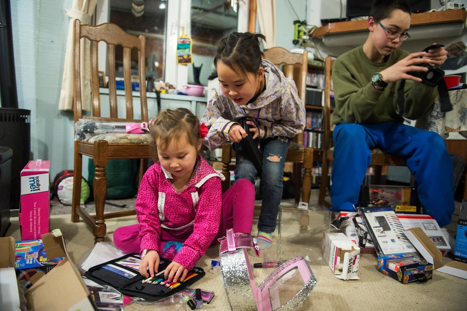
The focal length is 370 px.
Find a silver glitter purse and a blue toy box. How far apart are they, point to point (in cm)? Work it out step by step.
Silver glitter purse: pixel (269, 286), depth ≈ 105.9 cm
Blue toy box: pixel (405, 267), depth ≈ 126.4 cm
Gap in the image plane ≈ 48.3 cm
Depth gap = 126.4 − 105.9 = 20.5 cm
Distance = √(gap in the image plane² + depth gap²) = √(48.3² + 20.5²) = 52.5 cm
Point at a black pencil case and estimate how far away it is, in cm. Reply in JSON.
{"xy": [134, 280], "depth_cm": 112.3}
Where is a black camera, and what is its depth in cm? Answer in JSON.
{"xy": [431, 72], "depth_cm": 157.2}
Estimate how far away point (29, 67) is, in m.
2.293
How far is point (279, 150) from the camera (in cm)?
156.8
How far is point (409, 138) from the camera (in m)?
1.678
